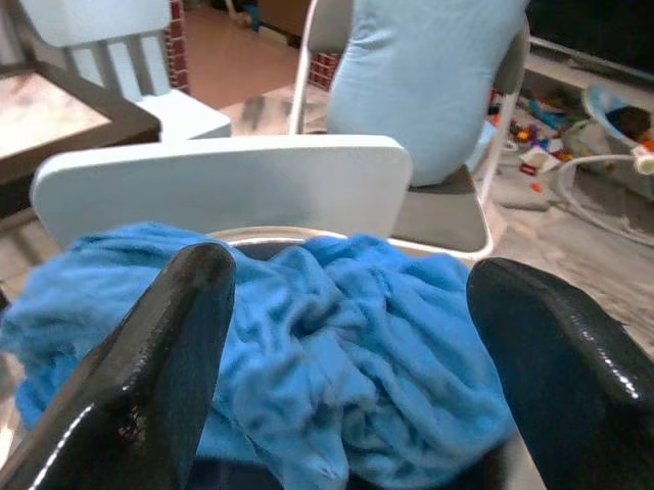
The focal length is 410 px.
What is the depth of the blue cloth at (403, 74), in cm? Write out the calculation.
Actual span ≈ 29.2 cm
Endpoints: (343, 58), (488, 97)
Span in pixels = sqrt((488 - 343)^2 + (97 - 58)^2) = 150 px
Distance from the camera = focal length * actual span / span in pixels = 410 * 29.2 / 150 = 79.8 cm
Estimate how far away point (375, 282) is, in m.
0.283
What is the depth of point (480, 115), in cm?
80.1
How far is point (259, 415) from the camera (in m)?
0.197
